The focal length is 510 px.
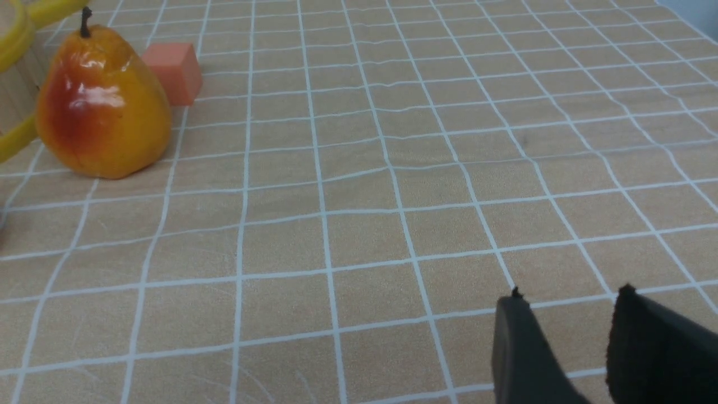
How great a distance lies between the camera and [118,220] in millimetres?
307

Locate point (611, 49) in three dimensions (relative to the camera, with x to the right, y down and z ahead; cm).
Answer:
(21.4, -14.3, 45.4)

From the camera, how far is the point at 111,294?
10.48 inches

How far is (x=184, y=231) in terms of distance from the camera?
0.299 metres

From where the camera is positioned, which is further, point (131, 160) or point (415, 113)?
point (415, 113)

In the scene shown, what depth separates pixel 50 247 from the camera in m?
0.292

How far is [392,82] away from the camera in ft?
1.379

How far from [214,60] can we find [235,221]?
21.5 cm

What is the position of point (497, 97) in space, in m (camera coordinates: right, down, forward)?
(0.100, -0.089, 0.400)

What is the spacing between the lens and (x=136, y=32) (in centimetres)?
50.0

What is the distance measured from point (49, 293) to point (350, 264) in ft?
0.518

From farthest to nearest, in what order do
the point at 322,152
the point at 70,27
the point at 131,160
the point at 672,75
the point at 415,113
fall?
1. the point at 70,27
2. the point at 672,75
3. the point at 415,113
4. the point at 322,152
5. the point at 131,160

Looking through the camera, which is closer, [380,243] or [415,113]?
[380,243]

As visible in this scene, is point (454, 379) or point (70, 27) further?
point (70, 27)

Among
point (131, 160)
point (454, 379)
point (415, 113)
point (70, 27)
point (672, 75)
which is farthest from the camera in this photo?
point (70, 27)

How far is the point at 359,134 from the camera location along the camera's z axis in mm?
368

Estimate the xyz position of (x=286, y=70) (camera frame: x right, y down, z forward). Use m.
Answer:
(-0.071, -0.121, 0.439)

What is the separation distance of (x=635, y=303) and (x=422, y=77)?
1.138 feet

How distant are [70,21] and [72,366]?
424 mm

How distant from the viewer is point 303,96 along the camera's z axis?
407 millimetres

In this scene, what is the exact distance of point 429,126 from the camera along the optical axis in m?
0.373

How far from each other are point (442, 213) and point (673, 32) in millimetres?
339
